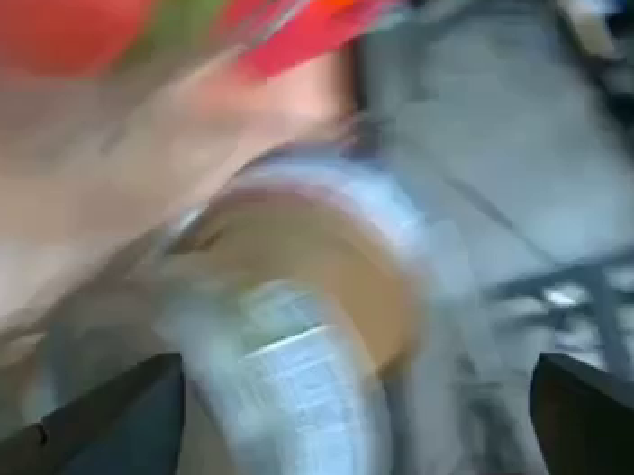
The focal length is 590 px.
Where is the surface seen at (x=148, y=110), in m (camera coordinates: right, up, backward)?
(-0.083, 0.062, -0.287)

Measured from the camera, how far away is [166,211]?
0.273 metres

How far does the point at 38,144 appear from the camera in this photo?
23.1 centimetres

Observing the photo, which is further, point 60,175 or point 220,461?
point 60,175

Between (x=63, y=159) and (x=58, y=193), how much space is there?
0.055 feet

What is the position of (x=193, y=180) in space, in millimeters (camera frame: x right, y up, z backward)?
(-63, 28, -295)

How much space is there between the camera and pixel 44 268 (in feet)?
0.703

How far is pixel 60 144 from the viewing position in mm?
240

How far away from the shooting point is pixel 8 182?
0.707ft

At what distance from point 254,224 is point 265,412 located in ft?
0.215

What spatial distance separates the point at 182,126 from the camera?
30.3cm

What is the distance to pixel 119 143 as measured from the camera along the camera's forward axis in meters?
0.265

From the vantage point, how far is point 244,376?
0.400 ft

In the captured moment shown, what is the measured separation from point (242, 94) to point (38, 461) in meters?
0.311

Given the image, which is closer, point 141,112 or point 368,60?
point 141,112

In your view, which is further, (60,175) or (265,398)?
(60,175)

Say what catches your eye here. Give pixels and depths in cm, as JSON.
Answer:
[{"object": "silver can", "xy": [296, 371], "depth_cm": 13.0}]

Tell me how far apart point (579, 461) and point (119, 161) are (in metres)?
0.227
